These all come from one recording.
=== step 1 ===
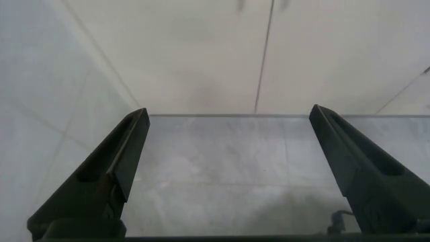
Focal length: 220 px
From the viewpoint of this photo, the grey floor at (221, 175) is 77.4 centimetres away.
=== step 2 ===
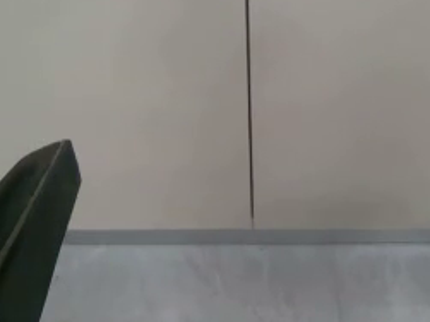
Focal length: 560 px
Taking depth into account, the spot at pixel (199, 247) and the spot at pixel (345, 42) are 42.8 centimetres apart.
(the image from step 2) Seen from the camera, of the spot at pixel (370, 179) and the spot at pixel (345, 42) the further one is the spot at pixel (370, 179).
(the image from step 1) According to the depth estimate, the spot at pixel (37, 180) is 39.9 centimetres from the camera.
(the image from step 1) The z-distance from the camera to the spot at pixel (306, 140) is 82.6 centimetres.
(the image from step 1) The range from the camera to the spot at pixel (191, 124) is 87.3 centimetres.
